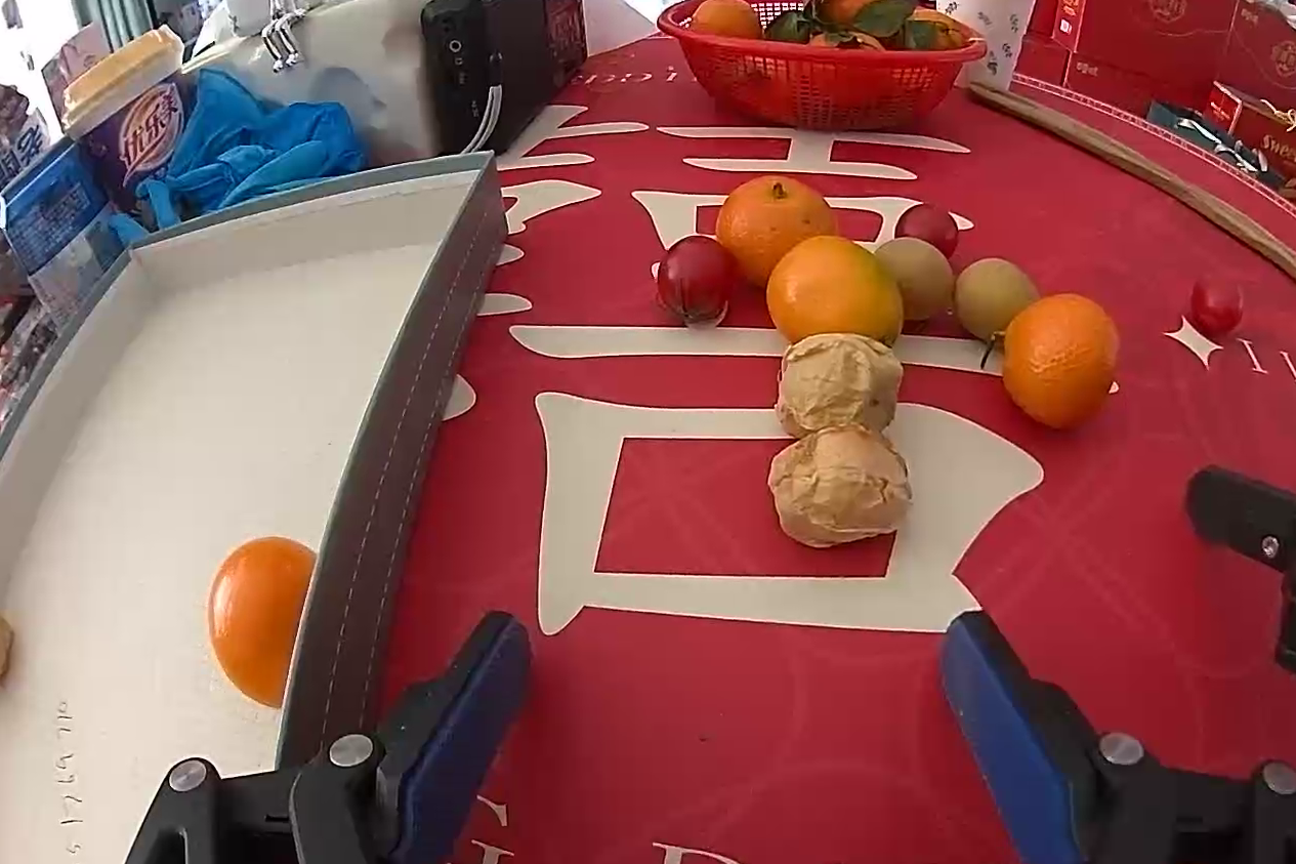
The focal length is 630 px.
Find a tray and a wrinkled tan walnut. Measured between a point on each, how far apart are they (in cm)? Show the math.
Tray: at (257, 369), depth ~ 17.4 cm
Wrinkled tan walnut: at (838, 484), depth ~ 12.2 cm
Difference across the image ~ 19.1 cm
Depth difference = 17.4 - 12.2 = 5.2 cm
Distance = sqrt(difference across the image**2 + depth difference**2) = sqrt(19.1**2 + 5.2**2) = 19.8 cm
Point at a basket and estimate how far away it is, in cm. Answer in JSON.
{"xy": [776, 82], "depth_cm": 24.5}
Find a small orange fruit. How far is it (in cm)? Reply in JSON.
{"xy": [1059, 341], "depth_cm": 13.6}
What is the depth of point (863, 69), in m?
0.23
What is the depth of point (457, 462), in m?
0.15
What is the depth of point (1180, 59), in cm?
92.1
